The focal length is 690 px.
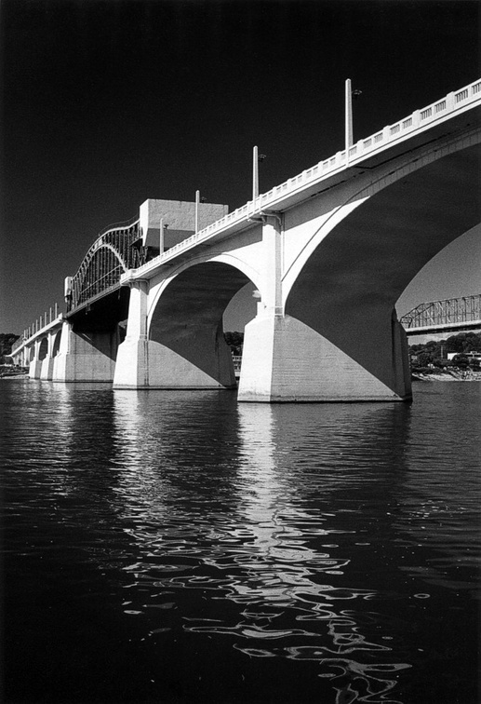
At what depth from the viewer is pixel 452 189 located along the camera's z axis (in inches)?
1230

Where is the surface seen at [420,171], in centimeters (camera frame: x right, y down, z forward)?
(768, -766, 2945)

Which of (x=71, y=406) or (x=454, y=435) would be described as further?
(x=71, y=406)

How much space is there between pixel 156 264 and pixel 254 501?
51256mm

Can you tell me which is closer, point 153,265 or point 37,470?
point 37,470

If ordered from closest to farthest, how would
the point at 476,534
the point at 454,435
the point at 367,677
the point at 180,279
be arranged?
the point at 367,677, the point at 476,534, the point at 454,435, the point at 180,279

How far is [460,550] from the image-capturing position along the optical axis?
8.42 metres

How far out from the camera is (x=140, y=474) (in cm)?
1448

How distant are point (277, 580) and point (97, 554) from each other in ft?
7.69

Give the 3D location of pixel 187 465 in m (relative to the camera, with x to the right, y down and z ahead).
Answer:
(-1.21, 2.58, 15.82)

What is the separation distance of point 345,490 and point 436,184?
22.0m

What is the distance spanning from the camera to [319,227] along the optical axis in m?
36.7

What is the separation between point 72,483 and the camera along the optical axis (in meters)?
13.3

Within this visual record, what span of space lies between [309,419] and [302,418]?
1.58 ft

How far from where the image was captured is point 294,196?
37.3 m

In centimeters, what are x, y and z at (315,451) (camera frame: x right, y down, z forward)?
(199, 261, 1825)

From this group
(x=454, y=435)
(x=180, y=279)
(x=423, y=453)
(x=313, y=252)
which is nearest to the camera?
(x=423, y=453)

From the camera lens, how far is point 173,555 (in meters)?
8.15

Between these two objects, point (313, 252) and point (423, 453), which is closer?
point (423, 453)

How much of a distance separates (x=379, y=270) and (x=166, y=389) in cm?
3109

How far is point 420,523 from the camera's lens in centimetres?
980

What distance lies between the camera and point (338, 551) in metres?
8.31

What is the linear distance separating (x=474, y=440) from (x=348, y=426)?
5.30m
